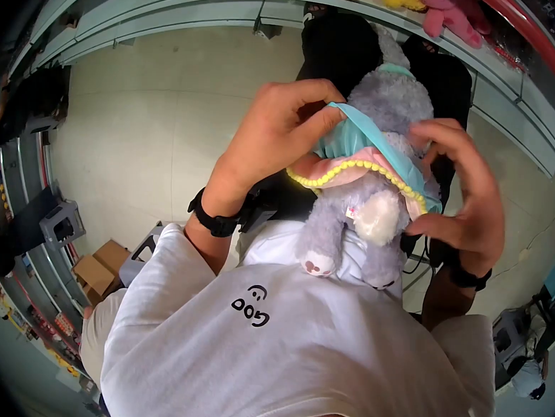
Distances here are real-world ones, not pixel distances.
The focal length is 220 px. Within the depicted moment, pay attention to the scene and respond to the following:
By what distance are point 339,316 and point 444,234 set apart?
0.479 ft

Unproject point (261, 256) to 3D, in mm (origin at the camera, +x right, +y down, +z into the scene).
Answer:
(-27, 79, 354)

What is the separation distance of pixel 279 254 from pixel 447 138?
27.7cm

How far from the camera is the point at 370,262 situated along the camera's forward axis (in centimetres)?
28.9

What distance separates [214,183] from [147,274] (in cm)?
12.7

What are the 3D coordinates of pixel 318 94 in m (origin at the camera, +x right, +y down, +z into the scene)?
(0.033, -0.095, 0.163)

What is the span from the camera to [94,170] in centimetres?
111.0

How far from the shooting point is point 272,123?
0.165m

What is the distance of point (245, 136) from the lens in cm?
18.4

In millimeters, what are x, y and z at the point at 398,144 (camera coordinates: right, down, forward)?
(145, -78, 227)

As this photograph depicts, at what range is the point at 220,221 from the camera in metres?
0.249

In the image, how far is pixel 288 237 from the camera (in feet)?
1.087

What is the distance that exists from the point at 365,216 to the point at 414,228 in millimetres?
67

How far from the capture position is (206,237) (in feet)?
0.919

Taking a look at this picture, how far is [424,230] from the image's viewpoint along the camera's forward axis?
0.143 metres

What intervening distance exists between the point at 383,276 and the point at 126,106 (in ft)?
4.511

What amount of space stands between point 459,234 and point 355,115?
0.449 ft

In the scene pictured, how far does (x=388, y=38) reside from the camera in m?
0.237
